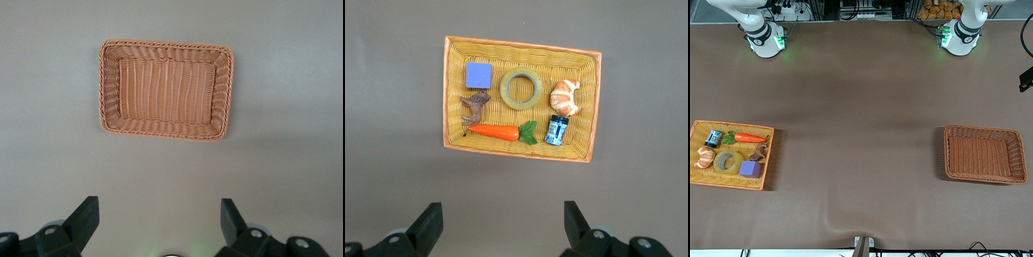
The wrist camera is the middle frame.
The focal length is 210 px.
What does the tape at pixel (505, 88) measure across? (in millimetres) 111 millimetres
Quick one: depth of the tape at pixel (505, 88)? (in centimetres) 54.1 centimetres
